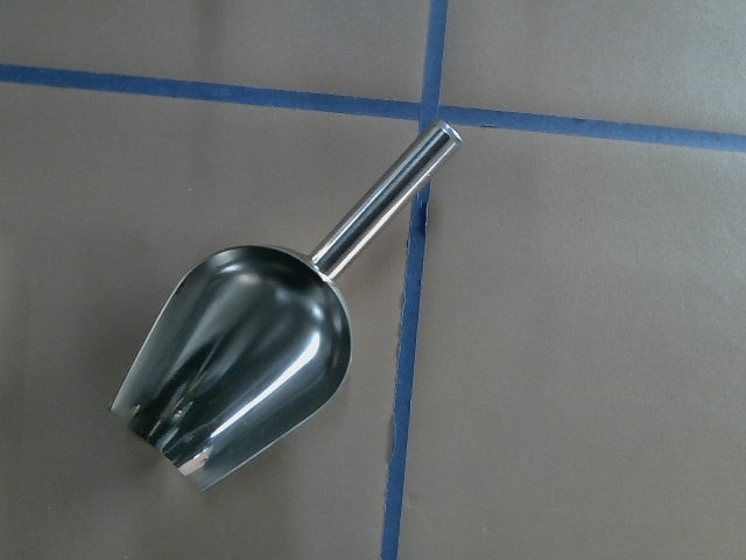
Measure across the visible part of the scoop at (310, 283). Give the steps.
True size ≈ 23.5 cm
Opposite edges: (151, 443), (458, 136)
Apparent size = √((458 − 151)² + (443 − 136)²) = 434 px
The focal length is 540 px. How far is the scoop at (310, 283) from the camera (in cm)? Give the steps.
Depth = focal length × true size ÷ apparent size = 540 × 23.5 ÷ 434 = 29.2 cm
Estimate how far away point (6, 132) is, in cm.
30.6
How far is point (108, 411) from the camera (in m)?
0.313
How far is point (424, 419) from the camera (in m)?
0.319
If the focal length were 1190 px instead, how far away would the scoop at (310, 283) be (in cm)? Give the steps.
Depth = focal length × true size ÷ apparent size = 1190 × 23.5 ÷ 434 = 64.4 cm
